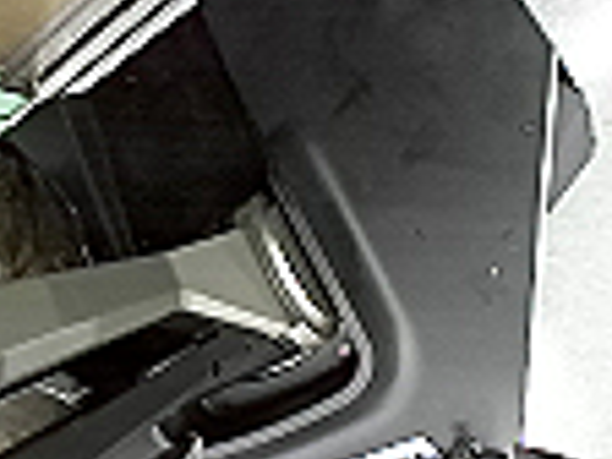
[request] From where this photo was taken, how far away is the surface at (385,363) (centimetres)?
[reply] 37.9 centimetres.
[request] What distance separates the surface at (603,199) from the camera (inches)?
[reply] 25.8 inches.
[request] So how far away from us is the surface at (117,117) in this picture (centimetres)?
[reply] 54.4 centimetres.
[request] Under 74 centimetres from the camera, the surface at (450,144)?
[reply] Yes.
